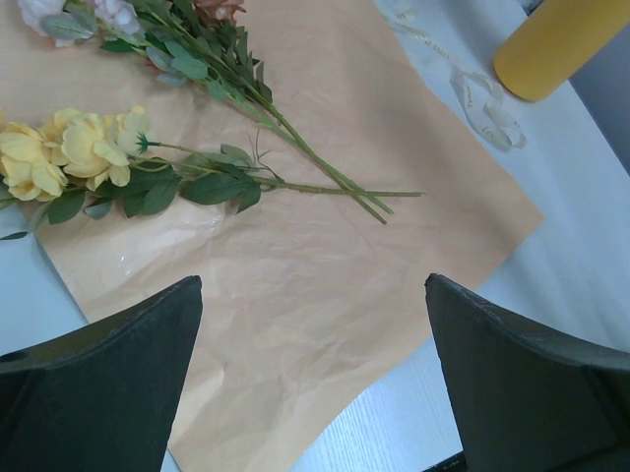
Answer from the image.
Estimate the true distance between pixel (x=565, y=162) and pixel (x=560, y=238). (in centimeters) Approx. 15.9 cm
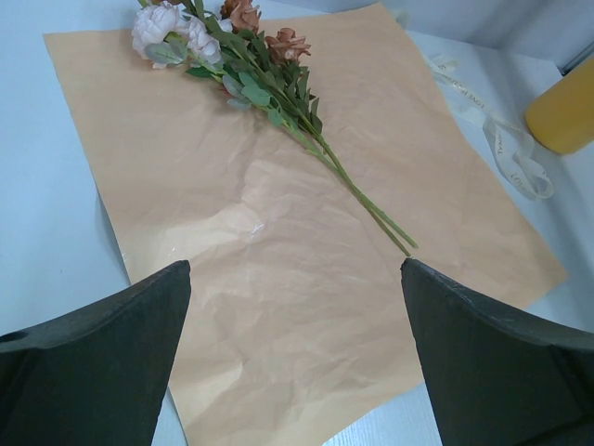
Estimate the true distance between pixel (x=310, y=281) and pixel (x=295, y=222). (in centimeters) Approx. 7.1 cm
